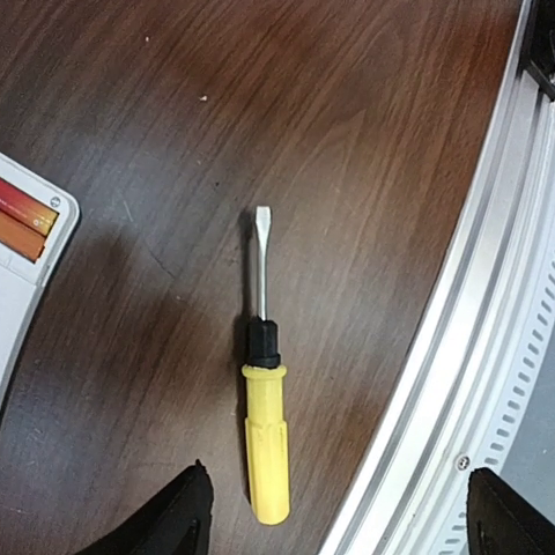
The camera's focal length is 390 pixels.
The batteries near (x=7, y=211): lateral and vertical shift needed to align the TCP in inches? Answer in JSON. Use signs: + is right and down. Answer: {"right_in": -4.9, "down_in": -2.7}
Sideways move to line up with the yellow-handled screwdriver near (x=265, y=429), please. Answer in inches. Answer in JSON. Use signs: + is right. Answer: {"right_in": -1.2}
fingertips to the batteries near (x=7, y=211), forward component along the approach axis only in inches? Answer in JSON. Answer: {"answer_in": 1.8}
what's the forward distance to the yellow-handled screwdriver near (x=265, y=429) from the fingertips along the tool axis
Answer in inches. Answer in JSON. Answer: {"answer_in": 2.2}
